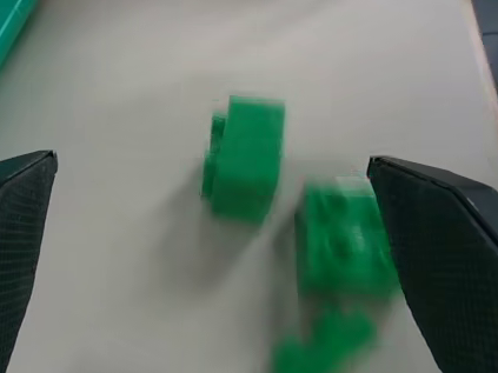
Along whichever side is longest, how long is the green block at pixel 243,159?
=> ~4.1 cm
